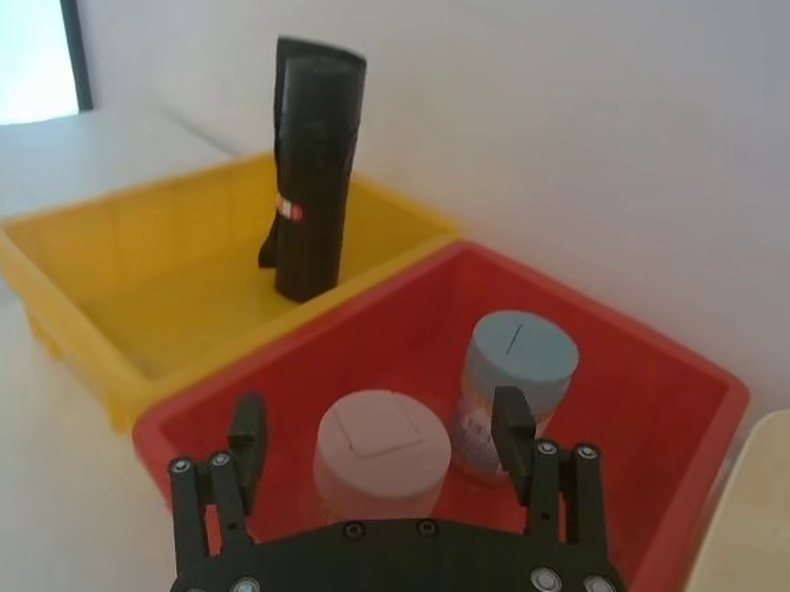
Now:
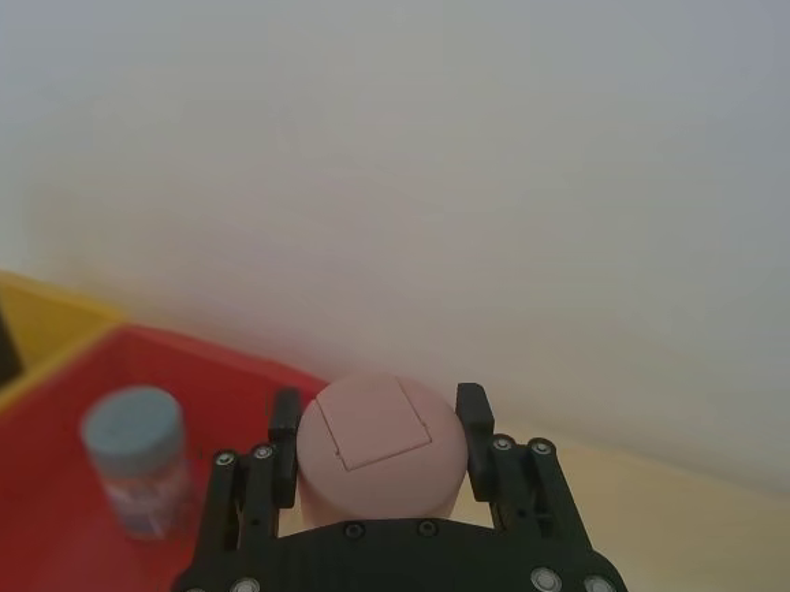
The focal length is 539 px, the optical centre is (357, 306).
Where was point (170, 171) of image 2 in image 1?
[578, 82]
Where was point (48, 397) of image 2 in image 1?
[397, 296]
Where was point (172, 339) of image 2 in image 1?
[521, 271]
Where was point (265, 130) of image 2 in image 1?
[764, 44]
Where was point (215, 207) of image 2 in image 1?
[622, 133]
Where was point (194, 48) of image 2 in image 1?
out of view
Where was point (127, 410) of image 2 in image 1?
[518, 334]
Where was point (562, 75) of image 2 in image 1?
out of view
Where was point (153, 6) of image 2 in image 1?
out of view
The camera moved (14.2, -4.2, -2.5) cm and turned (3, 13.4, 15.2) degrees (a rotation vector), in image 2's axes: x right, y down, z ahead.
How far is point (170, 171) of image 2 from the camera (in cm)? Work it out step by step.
Same point in image 1: (578, 82)
Lens distortion: small
Corrected for the turn = (578, 82) rotated by (-3, -13.4, -15.2) degrees = (383, 94)
Parallax in x = 383 − 170 = 213 px
Pixels from centre = 383 − 357 = 26 px
Depth = (focal length × move right − pixels from centre × move ahead) ÷ parallax = (539 × 14.2 − 26 × (-2.5)) ÷ 213 = (7653.8 − (-65)) ÷ 213 = 7718.8 ÷ 213 = 36.2 cm
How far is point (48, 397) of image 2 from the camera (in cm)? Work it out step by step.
Same point in image 1: (397, 296)
Lens distortion: small
Corrected for the turn = (397, 296) rotated by (-3, -13.4, -15.2) degrees = (271, 331)
Parallax in x = 271 − 48 = 223 px
Pixels from centre = 271 − 357 = -86 px
Depth = (focal length × move right − pixels from centre × move ahead) ÷ parallax = (539 × 14.2 − (-86) × (-2.5)) ÷ 223 = (7653.8 − 215) ÷ 223 = 7438.8 ÷ 223 = 33.4 cm
